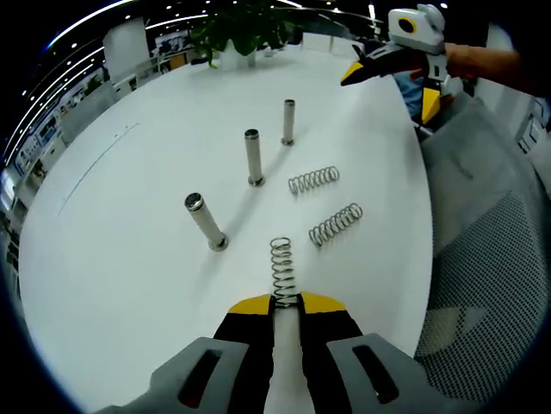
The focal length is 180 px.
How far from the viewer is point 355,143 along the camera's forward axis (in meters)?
0.234

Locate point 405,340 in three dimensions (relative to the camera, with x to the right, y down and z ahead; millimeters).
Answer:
(104, 110, 98)

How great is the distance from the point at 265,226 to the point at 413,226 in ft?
0.517

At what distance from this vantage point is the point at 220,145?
0.733ft

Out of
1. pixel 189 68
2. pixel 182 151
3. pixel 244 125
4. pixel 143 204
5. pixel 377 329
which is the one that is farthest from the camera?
pixel 189 68

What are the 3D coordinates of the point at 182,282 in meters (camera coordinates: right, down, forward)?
(-0.083, 0.060, 0.126)

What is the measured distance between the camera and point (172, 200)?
172 mm

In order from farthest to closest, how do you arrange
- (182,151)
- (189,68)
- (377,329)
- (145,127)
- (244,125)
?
(189,68)
(145,127)
(244,125)
(182,151)
(377,329)

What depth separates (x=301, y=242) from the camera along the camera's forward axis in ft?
0.494

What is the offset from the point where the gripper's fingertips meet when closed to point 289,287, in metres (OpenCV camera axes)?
(0.002, 0.000, 0.014)

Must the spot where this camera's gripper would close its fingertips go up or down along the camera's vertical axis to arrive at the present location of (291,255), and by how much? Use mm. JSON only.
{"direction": "up", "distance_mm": 22}

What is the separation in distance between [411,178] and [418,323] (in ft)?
0.604

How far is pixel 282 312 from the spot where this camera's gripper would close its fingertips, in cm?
1.7

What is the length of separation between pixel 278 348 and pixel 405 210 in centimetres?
18.7

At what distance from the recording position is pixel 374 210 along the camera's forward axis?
0.171 metres

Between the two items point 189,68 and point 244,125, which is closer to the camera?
point 244,125

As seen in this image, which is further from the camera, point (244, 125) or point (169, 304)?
point (244, 125)

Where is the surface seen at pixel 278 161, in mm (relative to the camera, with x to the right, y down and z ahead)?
(-4, -56, 205)

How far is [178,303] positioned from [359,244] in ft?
0.532

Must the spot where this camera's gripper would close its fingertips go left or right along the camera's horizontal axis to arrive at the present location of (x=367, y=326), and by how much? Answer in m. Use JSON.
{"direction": "right", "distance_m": 0.063}

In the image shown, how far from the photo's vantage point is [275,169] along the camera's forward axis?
0.198 m

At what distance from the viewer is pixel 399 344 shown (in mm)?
97

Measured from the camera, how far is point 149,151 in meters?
0.224

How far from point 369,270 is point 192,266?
0.491 feet

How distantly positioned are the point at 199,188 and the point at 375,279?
19.3cm

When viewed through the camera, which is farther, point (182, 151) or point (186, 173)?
point (182, 151)

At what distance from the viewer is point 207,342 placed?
53mm
